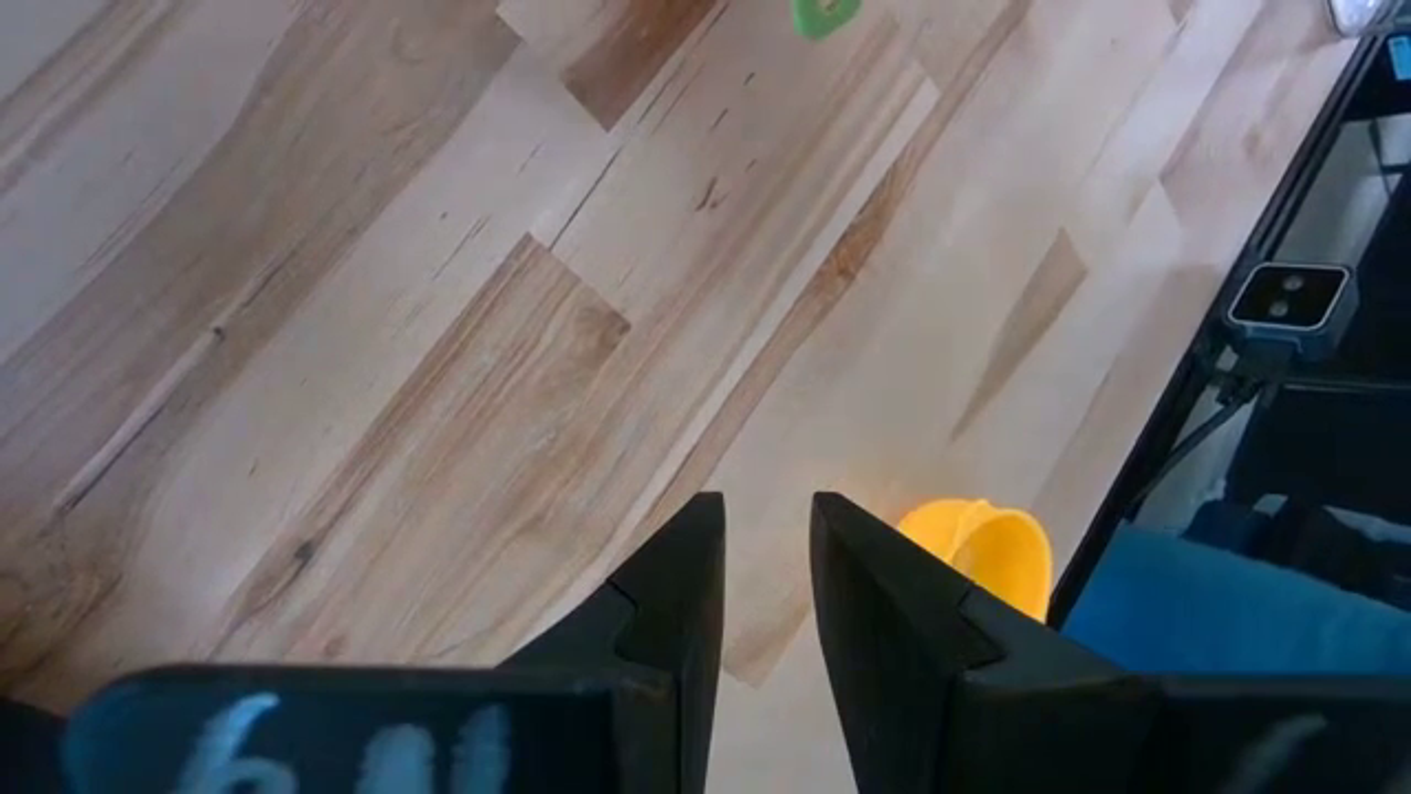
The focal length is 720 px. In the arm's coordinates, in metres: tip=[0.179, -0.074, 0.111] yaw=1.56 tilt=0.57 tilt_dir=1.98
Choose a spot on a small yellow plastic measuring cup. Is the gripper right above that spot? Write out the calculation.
Small yellow plastic measuring cup: at (986, 539)
Going straight down, the gripper lands at: (533, 420)
Error right in the image ~ 0.177 m
Error up in the image ~ -0.059 m
Image right, in the arm's axes = (cos(yaw), sin(yaw)) = (cos(1.56), sin(1.56)) = (0.011, 1.000)
Image up, in the arm's axes = (-sin(yaw), cos(yaw)) = (-1.000, 0.011)
Move = error right * image right + error up * image up = 0.177 * (0.011, 1.000) + (-0.059) * (-1.000, 0.011) = (0.061, 0.176) m
New position = tip + move = (0.179, -0.074) + (0.061, 0.176) = (0.240, 0.102) m
Length of the move = sqrt(0.061**2 + 0.176**2) = 0.186 m
Lined up (within 0.02 m)? 0.186 >= 0.02, so no
